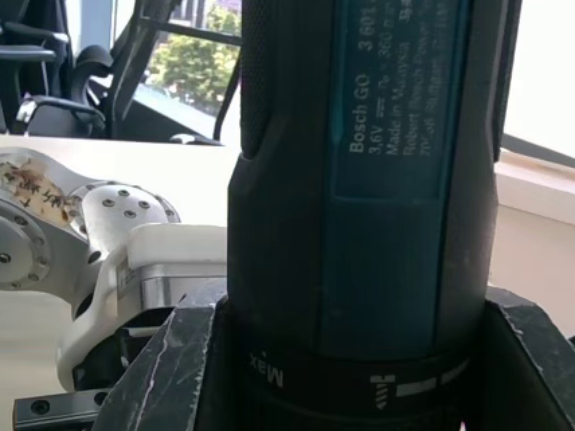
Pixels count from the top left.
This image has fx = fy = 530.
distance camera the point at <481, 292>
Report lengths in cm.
Roughly 7.4cm.
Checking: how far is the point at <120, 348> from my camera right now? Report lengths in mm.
Close to 184mm.
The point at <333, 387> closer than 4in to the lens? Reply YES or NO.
YES
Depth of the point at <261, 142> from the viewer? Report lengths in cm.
It's roughly 6.8cm from the lens.
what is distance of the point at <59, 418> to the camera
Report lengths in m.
0.151m from the camera.
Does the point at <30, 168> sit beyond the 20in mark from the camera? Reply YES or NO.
NO
